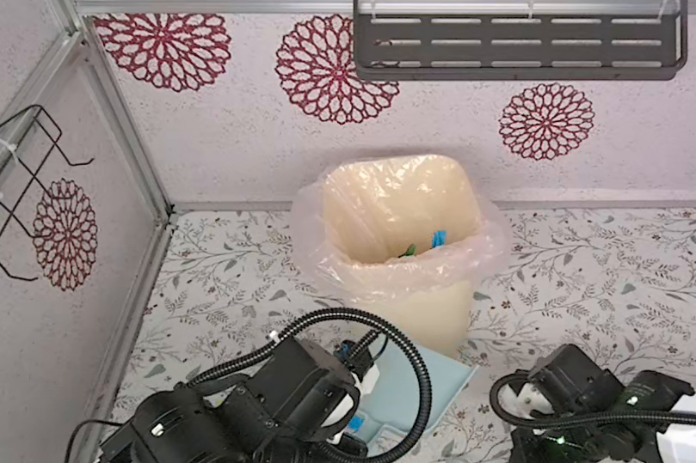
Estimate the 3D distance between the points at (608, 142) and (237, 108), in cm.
66.7
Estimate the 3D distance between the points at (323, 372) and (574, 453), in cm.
33.1
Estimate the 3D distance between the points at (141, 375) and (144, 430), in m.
0.636
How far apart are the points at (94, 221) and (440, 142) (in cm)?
60.0
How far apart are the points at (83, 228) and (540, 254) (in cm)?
76.6
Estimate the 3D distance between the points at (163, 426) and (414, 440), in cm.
18.5
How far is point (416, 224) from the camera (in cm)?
96.4
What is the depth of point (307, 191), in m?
0.909
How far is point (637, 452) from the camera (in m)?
0.592
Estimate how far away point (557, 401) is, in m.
0.673
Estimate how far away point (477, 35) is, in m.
0.949
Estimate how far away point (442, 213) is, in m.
0.956
